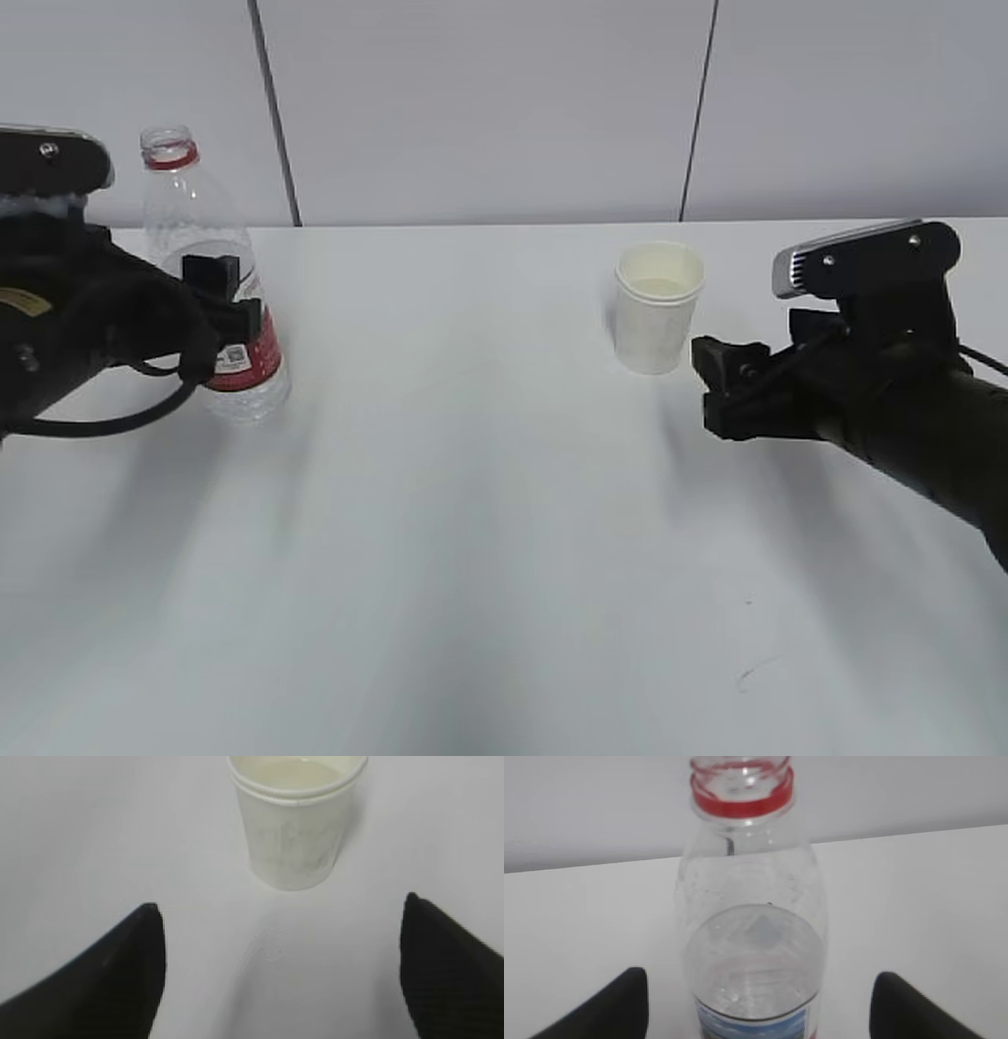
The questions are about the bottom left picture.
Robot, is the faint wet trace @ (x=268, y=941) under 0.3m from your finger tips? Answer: Yes.
